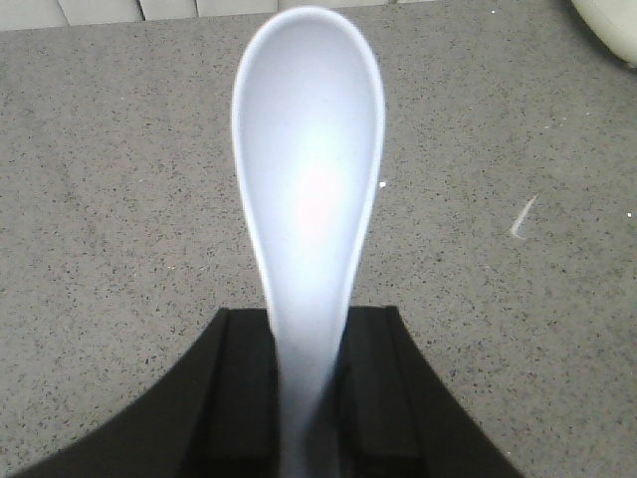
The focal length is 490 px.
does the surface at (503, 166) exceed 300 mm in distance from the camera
yes
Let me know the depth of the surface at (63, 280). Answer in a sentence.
The surface at (63, 280) has a depth from the camera of 386 mm.
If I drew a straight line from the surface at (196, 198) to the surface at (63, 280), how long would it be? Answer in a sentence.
From the surface at (196, 198) to the surface at (63, 280) it is 123 mm.
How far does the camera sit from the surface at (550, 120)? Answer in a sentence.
Seen from the camera, the surface at (550, 120) lies at a depth of 486 mm.
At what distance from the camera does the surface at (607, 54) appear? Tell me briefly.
The surface at (607, 54) sits 539 mm from the camera.
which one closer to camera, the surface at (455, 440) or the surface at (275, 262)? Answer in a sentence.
Between the surface at (275, 262) and the surface at (455, 440), the nearer to the camera turns out to be the surface at (455, 440).
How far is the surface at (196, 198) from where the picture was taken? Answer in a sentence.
Seen from the camera, the surface at (196, 198) lies at a depth of 431 mm.
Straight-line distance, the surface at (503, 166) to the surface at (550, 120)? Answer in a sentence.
The real-world distance between the surface at (503, 166) and the surface at (550, 120) is approximately 82 mm.
